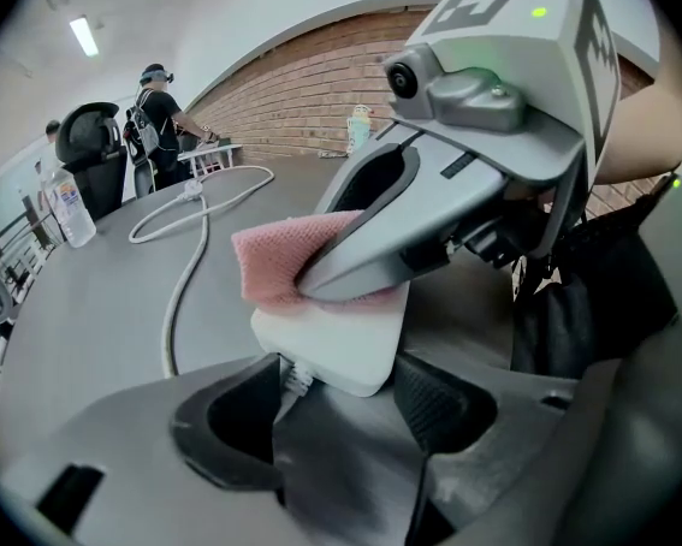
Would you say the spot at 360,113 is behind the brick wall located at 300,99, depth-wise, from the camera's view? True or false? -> False
